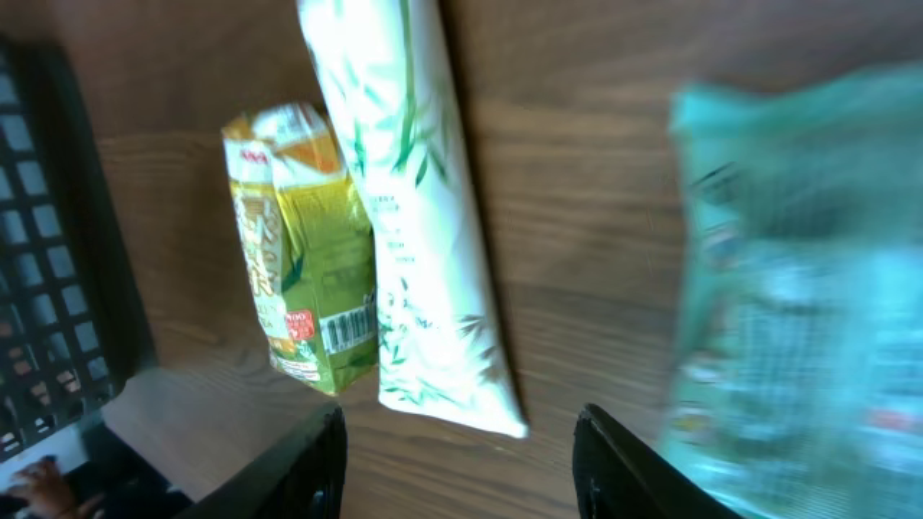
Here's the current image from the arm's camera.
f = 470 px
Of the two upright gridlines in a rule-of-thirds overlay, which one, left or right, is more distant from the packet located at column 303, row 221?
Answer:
right
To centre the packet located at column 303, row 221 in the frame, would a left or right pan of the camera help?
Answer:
left
